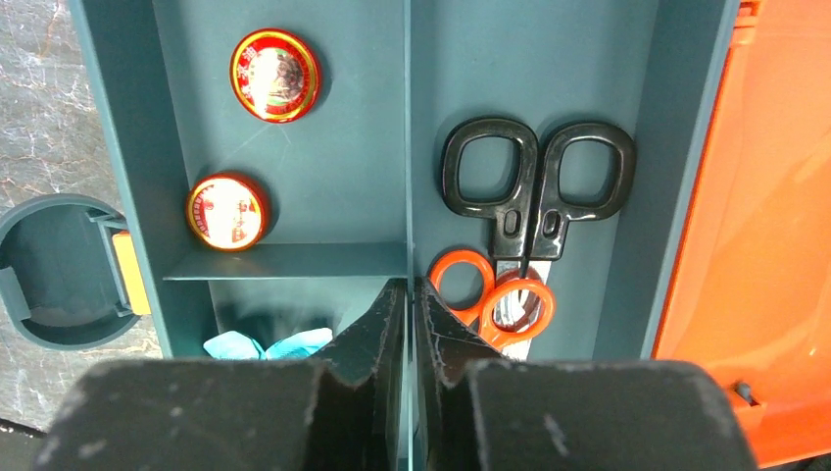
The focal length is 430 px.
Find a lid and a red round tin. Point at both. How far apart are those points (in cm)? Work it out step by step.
Lid: pixel (62, 289), depth ~ 12.7 cm
Red round tin: pixel (275, 68), depth ~ 12.2 cm
Difference in the image plane ~ 9.3 cm
Depth difference = 12.7 - 12.2 = 0.5 cm
Total distance = sqrt(difference in the image plane**2 + depth difference**2) = sqrt(9.3**2 + 0.5**2) = 9.3 cm
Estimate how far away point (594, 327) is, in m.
0.17
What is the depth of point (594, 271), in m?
0.16
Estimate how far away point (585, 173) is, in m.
0.14
